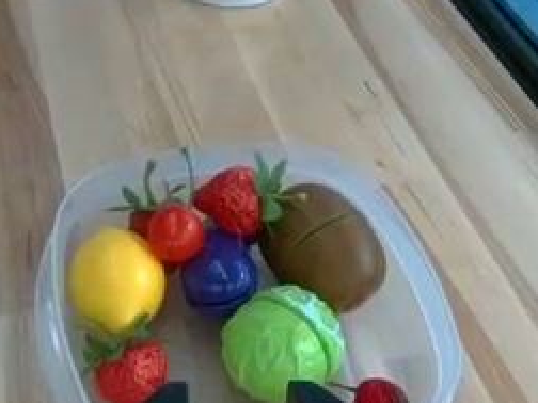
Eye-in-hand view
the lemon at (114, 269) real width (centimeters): 4.3
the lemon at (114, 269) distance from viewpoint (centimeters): 30.7
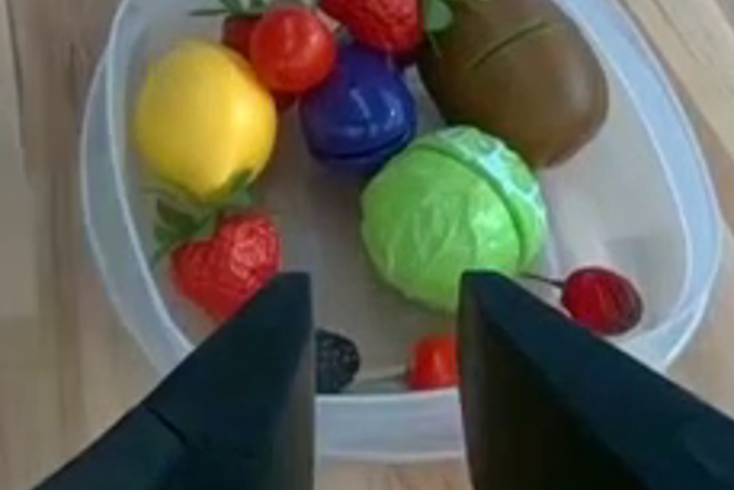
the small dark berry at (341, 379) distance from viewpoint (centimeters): 29.8
